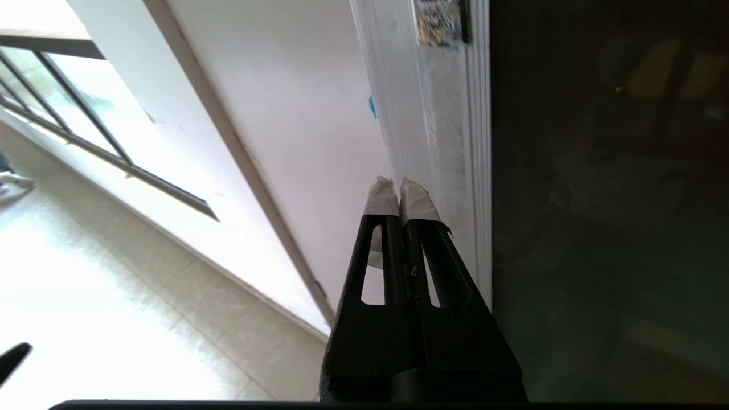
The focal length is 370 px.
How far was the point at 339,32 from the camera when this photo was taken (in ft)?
1.492

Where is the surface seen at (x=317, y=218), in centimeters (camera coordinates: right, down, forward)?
(-11.1, 2.6, 85.5)

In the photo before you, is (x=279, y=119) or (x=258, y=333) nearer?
(x=279, y=119)

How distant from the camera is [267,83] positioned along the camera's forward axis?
0.611 metres

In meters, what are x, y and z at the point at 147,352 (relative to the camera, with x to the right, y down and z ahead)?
(-1.073, 0.715, 1.799)

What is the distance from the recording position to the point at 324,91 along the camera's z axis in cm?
54.5

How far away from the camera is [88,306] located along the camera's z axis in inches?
84.40

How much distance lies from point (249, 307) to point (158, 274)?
730mm

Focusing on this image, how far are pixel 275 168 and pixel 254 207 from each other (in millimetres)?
209

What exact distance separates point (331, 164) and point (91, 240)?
2.697 metres

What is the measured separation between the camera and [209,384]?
5.219ft

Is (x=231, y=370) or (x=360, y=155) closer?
(x=360, y=155)

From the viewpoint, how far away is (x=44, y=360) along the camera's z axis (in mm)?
1962

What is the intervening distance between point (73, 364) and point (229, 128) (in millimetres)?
1896

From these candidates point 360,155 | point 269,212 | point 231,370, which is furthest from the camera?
point 231,370

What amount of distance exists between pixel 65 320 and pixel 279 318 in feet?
4.633

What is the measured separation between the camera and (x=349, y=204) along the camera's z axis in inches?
28.53

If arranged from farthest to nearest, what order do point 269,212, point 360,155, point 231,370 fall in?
point 231,370
point 269,212
point 360,155

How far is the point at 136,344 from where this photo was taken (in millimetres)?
1851

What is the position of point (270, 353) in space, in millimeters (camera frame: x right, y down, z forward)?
(-413, 644, 1607)

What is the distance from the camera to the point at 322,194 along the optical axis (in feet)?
2.510

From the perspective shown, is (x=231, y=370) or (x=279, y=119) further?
(x=231, y=370)

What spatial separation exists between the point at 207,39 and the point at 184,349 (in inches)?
62.68
